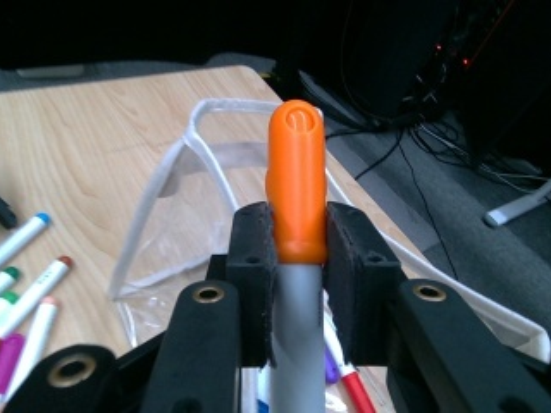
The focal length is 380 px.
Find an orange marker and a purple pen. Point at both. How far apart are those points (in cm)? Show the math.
Orange marker: pixel (295, 183), depth ≈ 11.5 cm
Purple pen: pixel (9, 351), depth ≈ 29.9 cm
Offset across the image ≈ 24.9 cm
Depth offset = 29.9 - 11.5 = 18.4 cm
Total distance = sqrt(offset across the image^2 + depth offset^2) = sqrt(24.9^2 + 18.4^2) = 31.0 cm
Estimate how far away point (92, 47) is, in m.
1.236
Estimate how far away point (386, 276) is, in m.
0.075
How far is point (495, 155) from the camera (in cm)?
188.9
